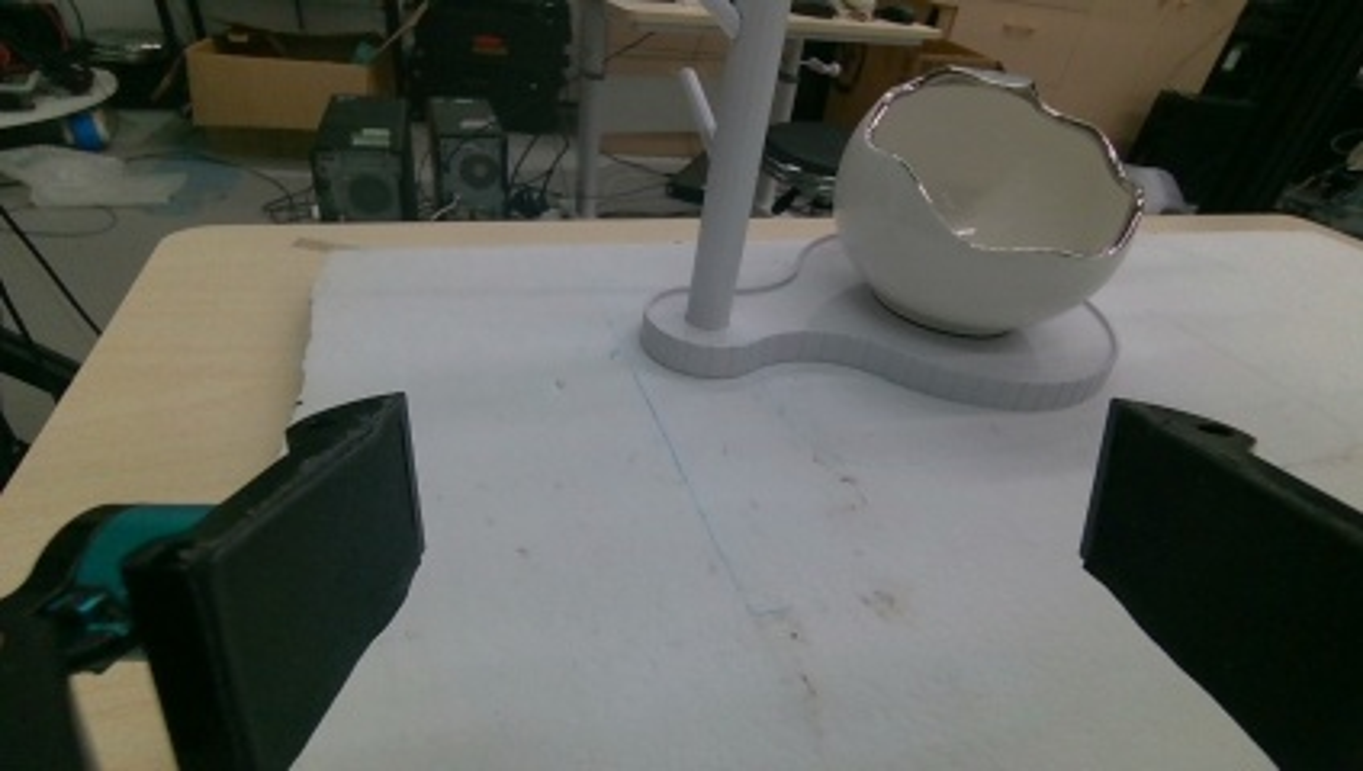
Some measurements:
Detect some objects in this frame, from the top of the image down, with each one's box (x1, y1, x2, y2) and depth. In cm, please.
white tree-shaped stand: [640, 0, 1119, 411], 31.4 cm
cardboard box: [186, 35, 395, 132], 213.7 cm
cardboard box: [823, 39, 1003, 128], 228.5 cm
white ceramic bowl: [836, 67, 1141, 334], 37.3 cm
black speaker: [312, 96, 418, 222], 133.8 cm
black speaker: [428, 96, 508, 218], 158.6 cm
black stool: [762, 122, 852, 215], 130.2 cm

